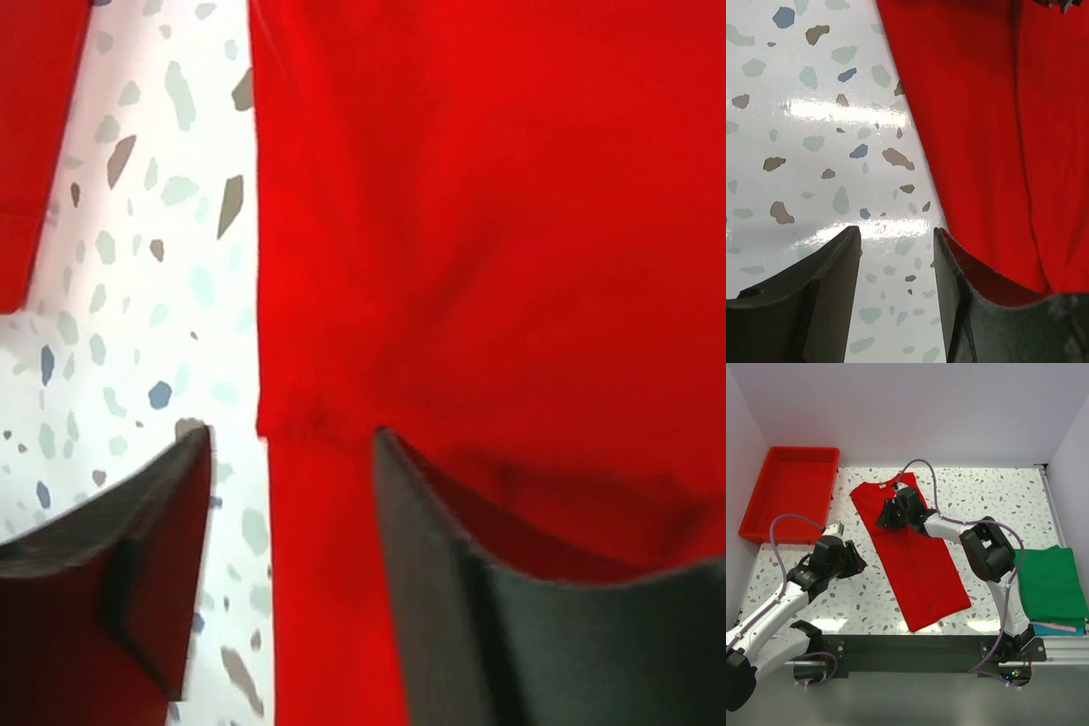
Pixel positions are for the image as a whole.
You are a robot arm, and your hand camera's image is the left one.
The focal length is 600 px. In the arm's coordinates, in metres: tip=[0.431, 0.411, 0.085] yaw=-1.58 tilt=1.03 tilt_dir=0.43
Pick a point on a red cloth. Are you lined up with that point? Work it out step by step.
Red cloth: pixel (511, 227)
Spot straight below the gripper: (397, 427)
Gap right in the image ≈ 0.038 m
Gap up in the image ≈ 0.060 m
Image right, in the arm's axes = (cos(yaw), sin(yaw)) = (cos(-1.58), sin(-1.58)) = (-0.009, -1.000)
Image up, in the arm's axes = (-sin(yaw), cos(yaw)) = (1.000, -0.009)
Move = gap right · image right + gap up · image up = 0.038 · (-0.009, -1.000) + 0.060 · (1.000, -0.009) = (0.060, -0.039) m
New position = tip + move = (0.431, 0.411) + (0.060, -0.039) = (0.491, 0.372) m
Length of the move = √(0.060² + (-0.039)²) = 0.072 m
Lined up (within 0.02 m)? 0.072 ≥ 0.02, so no
